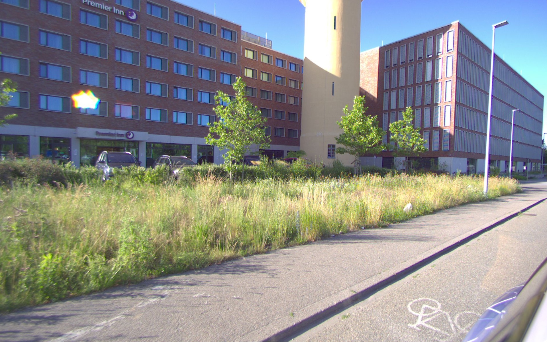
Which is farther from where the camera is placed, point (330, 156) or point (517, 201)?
point (330, 156)

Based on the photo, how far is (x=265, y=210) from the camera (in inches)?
273

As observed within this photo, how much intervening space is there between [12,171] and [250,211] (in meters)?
9.21

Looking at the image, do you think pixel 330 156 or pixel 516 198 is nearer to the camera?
pixel 516 198

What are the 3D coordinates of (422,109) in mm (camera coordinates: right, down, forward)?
(23308, -8661, 43342)

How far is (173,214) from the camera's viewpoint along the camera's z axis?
21.2ft

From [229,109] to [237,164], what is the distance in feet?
9.22

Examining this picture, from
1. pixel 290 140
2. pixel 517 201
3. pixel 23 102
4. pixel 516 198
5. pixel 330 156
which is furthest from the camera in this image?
pixel 290 140

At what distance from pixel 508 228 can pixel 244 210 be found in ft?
22.6

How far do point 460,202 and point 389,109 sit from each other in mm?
39157

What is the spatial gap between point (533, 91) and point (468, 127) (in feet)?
141

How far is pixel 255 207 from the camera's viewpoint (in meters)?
6.40

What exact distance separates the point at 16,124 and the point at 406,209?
33498mm

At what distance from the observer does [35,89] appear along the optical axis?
27274 mm

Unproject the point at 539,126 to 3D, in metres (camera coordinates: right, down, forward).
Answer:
(69.64, -10.26, 73.02)

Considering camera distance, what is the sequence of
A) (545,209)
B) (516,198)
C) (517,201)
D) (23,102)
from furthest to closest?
(23,102), (516,198), (517,201), (545,209)

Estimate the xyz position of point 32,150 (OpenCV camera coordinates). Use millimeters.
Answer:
(-22899, -1561, 27243)

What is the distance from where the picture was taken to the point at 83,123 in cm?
2974

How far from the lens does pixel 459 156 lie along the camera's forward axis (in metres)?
40.7

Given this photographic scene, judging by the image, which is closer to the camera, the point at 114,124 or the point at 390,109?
the point at 114,124

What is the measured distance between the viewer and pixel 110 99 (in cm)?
3116

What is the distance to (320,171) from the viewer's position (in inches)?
714

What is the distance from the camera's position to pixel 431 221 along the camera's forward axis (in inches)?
311
